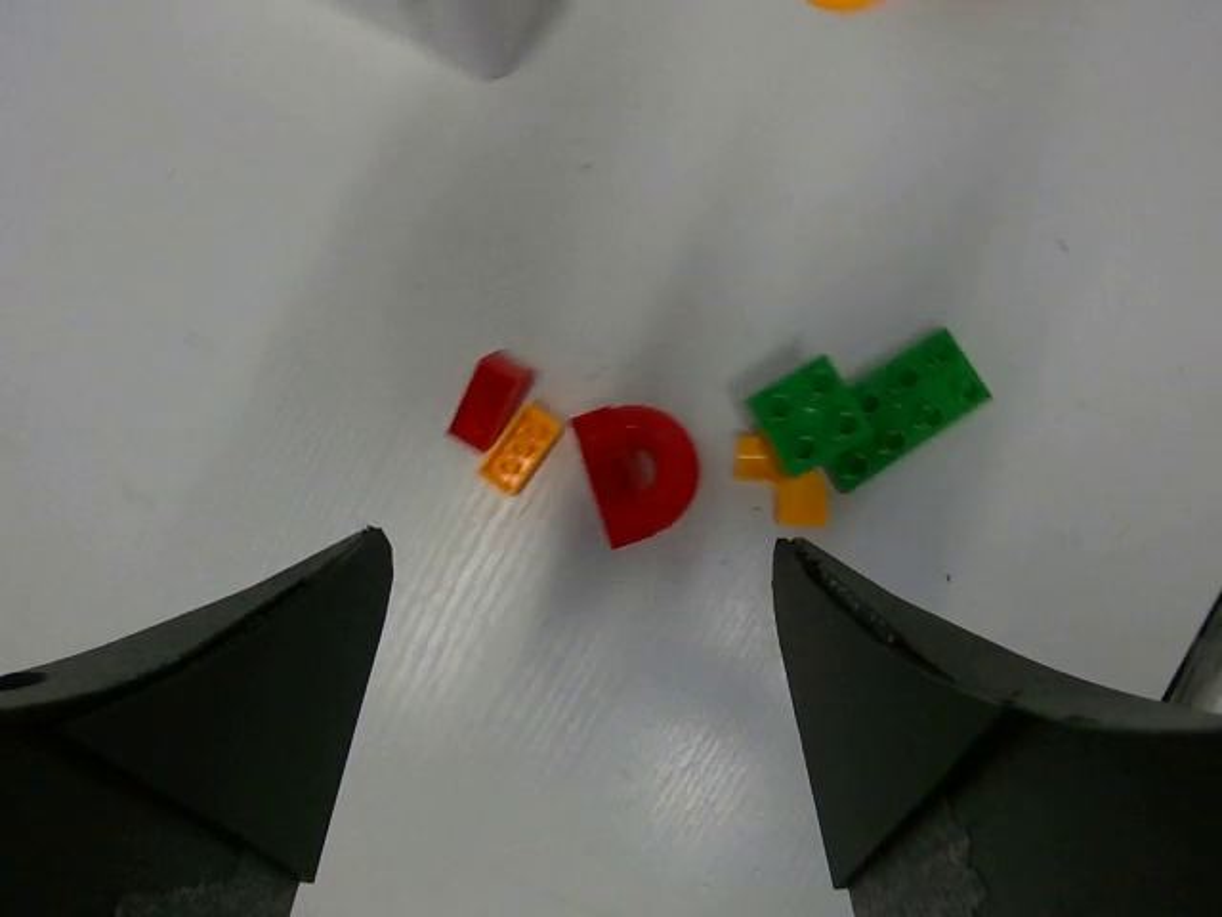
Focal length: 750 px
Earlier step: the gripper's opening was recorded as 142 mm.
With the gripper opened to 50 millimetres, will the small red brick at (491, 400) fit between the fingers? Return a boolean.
true
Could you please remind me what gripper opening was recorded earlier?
The recorded gripper opening was 142 mm.
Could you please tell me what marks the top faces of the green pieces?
Rows of small round studs
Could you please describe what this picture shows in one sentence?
Red, orange and green toy building pieces lie on a pale grey surface, with two dark gripper fingers reaching in from the bottom of the view.
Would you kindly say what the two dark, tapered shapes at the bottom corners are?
Gripper fingers
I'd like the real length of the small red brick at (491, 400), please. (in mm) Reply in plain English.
It's 36 millimetres long.
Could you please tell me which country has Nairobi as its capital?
Nairobi is the capital of Kenya.
